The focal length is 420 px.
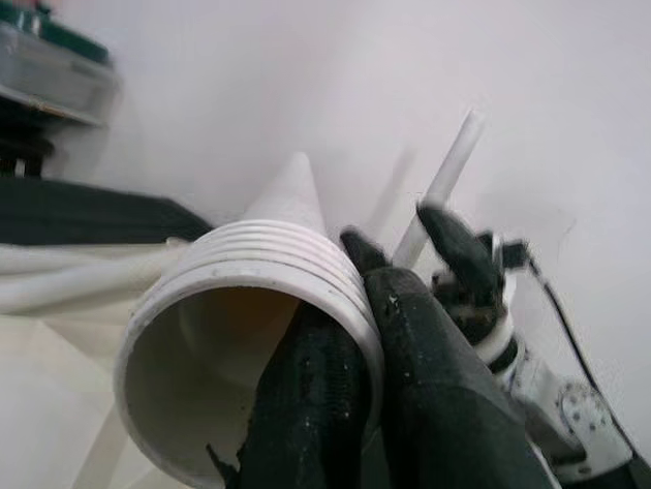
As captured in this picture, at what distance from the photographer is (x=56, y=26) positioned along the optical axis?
894 mm

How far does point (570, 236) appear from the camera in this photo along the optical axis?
709 millimetres

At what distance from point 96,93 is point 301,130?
1.759 ft

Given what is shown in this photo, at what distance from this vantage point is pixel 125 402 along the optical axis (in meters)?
0.072

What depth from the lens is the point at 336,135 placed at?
2.835 ft

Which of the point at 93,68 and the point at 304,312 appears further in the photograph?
the point at 93,68

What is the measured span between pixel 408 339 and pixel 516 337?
0.927ft

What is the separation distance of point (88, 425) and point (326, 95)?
0.736 meters

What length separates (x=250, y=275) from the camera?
6.4 centimetres

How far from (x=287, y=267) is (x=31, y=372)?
1.164 ft

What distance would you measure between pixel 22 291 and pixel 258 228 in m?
0.388

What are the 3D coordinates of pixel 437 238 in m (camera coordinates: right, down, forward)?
(0.071, -0.004, 0.263)

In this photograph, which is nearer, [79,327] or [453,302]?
[453,302]

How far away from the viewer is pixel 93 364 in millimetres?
349

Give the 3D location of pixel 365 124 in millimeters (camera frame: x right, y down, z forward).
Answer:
(82, -242, 846)

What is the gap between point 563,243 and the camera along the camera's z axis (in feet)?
2.334

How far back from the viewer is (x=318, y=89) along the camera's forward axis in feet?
2.853

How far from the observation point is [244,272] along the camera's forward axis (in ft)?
0.213

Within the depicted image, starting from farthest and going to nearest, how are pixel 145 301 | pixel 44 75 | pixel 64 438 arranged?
pixel 44 75, pixel 64 438, pixel 145 301

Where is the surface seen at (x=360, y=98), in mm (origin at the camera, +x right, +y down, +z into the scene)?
(72, -295, 846)

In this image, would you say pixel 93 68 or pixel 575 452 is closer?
pixel 575 452

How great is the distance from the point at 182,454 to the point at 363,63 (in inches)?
34.24

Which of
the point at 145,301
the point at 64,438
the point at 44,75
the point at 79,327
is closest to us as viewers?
the point at 145,301
